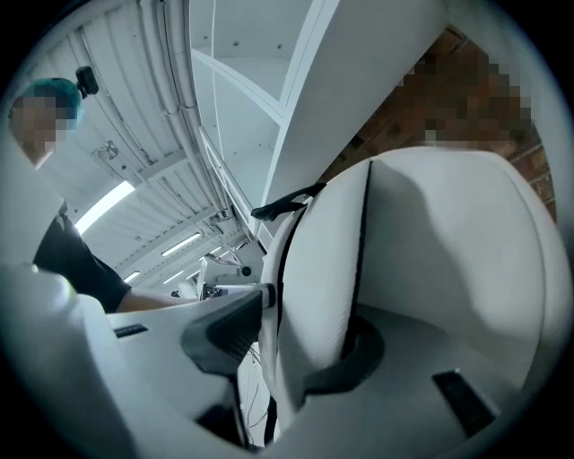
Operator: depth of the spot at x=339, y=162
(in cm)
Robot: ~45 cm
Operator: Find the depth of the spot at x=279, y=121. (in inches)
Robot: ~6 in
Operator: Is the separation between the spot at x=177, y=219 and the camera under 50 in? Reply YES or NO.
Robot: NO
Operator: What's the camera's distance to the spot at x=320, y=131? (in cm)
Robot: ~21 cm
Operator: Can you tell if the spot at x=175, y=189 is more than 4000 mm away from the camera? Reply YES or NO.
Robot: NO
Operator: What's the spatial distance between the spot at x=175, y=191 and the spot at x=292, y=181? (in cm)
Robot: ~274 cm
